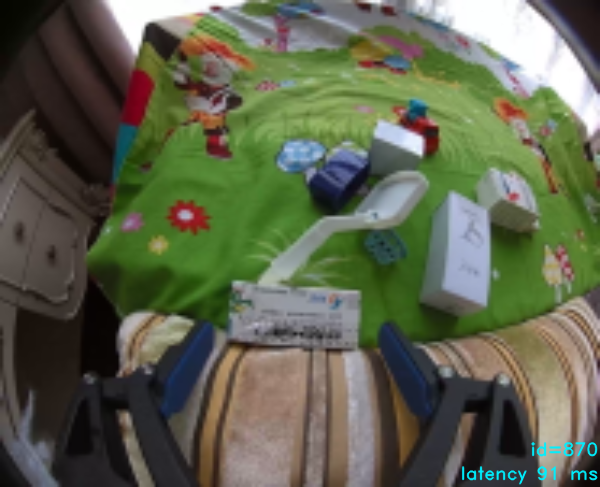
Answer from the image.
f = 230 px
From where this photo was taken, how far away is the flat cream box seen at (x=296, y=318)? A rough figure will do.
12 cm
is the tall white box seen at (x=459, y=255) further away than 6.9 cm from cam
Yes
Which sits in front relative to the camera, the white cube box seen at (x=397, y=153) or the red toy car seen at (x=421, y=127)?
The white cube box
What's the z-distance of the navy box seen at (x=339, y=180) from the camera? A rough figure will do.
16 cm
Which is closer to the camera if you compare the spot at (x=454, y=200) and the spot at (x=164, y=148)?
The spot at (x=454, y=200)
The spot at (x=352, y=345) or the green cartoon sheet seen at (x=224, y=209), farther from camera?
The green cartoon sheet seen at (x=224, y=209)
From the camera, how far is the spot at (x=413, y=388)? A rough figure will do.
7 cm
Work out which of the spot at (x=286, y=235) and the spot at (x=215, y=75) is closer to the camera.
The spot at (x=286, y=235)
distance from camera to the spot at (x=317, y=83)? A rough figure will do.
26 cm
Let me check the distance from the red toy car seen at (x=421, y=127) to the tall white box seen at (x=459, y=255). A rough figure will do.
15 cm
